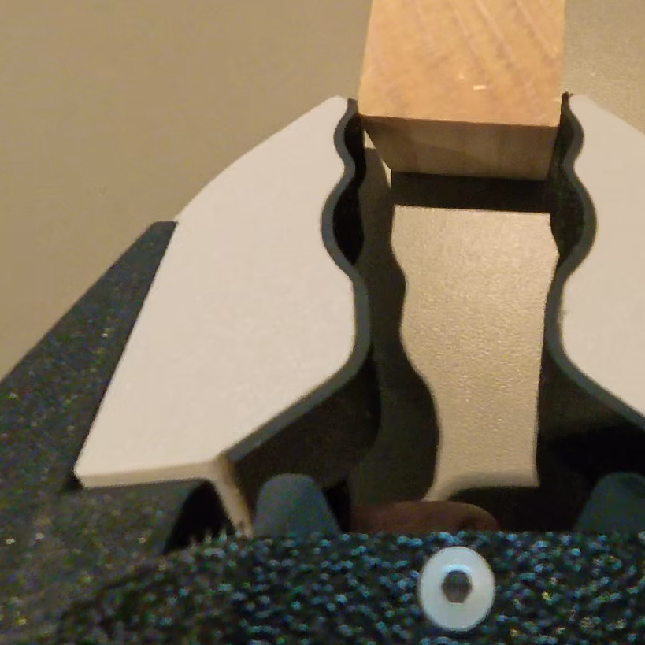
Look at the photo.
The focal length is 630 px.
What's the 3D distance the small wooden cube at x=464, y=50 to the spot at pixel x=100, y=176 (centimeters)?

About 10.7 cm apart.

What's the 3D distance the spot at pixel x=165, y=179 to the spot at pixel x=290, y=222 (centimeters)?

About 8.8 cm apart.

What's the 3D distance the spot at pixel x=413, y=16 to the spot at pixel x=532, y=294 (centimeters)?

About 6.8 cm apart.

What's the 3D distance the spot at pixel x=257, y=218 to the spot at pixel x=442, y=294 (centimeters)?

About 6.5 cm apart.

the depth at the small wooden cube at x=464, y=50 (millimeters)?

Somewhere near 111 mm.

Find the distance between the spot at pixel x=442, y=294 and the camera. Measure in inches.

Depth: 5.9 in.

